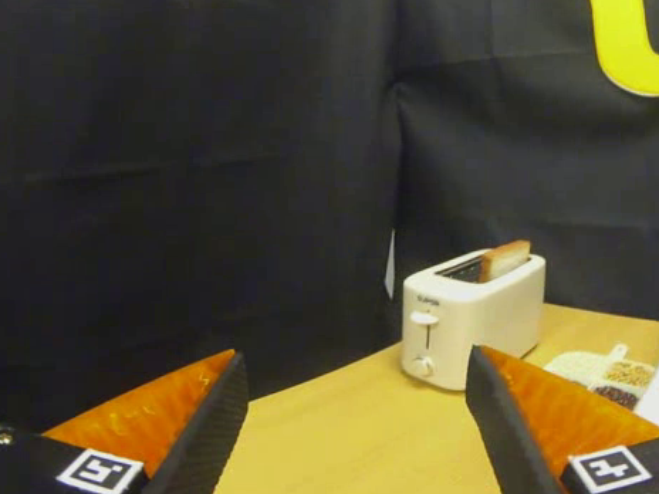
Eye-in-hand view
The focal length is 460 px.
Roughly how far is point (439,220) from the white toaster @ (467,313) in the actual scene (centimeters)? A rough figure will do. 57
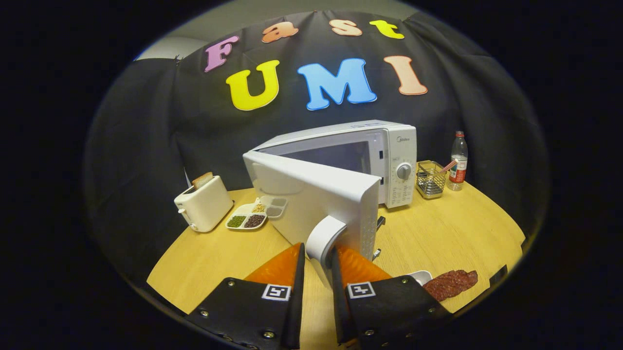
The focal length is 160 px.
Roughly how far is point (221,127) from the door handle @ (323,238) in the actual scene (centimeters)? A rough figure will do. 90
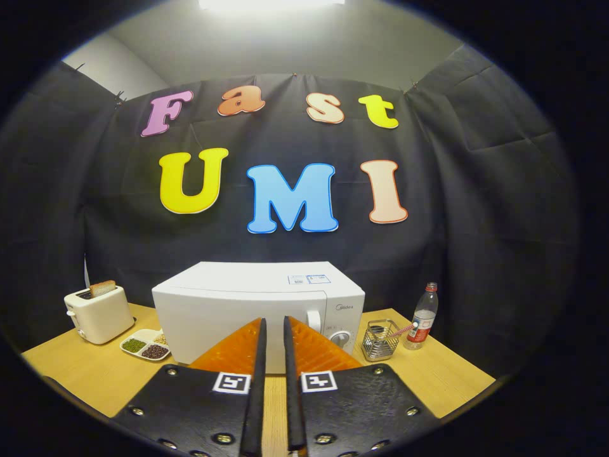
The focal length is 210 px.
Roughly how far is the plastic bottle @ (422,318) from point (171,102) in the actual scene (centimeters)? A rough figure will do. 147
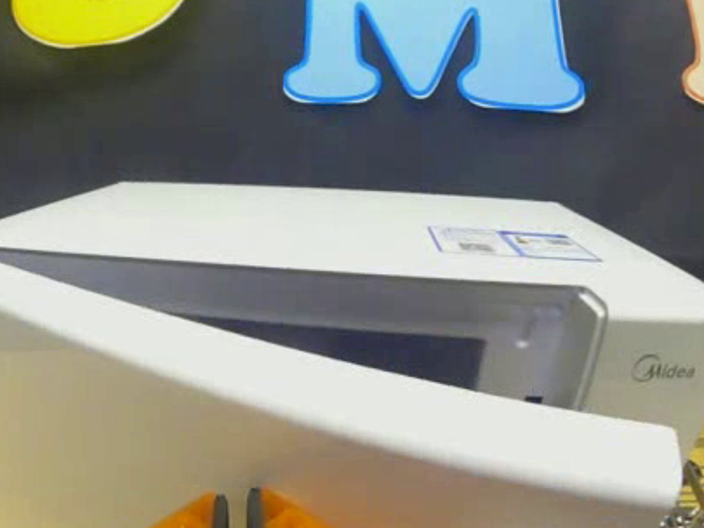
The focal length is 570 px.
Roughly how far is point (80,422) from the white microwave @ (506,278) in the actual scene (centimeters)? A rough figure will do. 17
